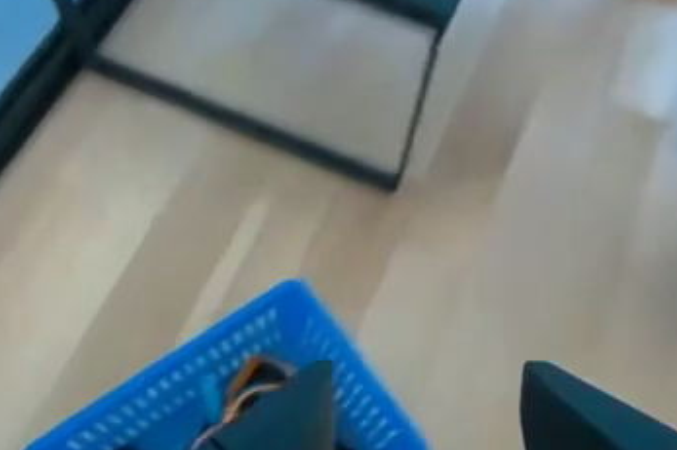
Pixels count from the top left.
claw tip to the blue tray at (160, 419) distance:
26.2 cm
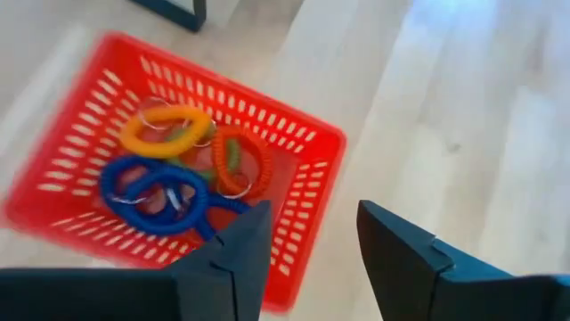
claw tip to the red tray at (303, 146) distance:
10.3 cm
